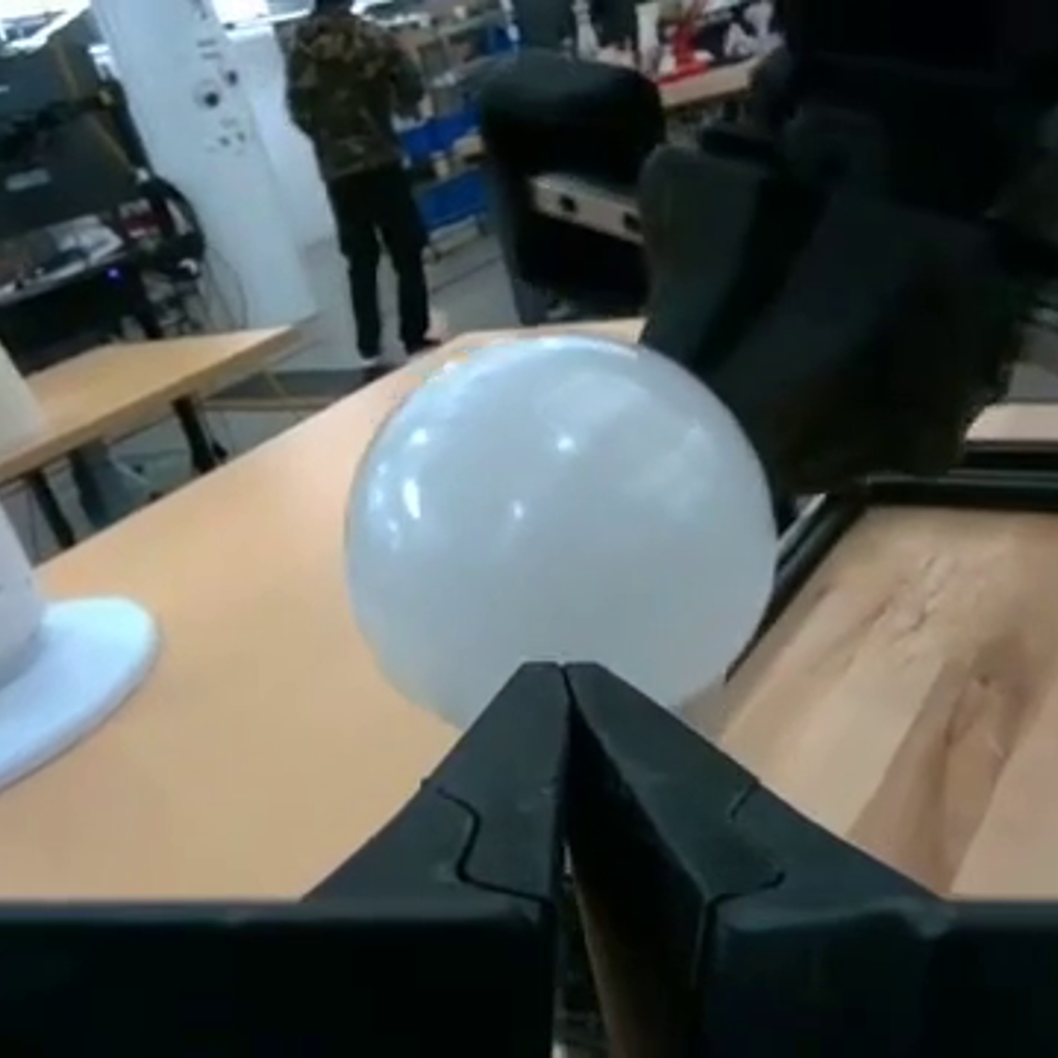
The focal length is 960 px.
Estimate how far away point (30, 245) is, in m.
2.413
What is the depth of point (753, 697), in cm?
51.9
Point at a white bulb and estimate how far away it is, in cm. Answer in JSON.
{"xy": [562, 539], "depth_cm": 13.7}
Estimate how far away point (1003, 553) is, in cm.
57.8
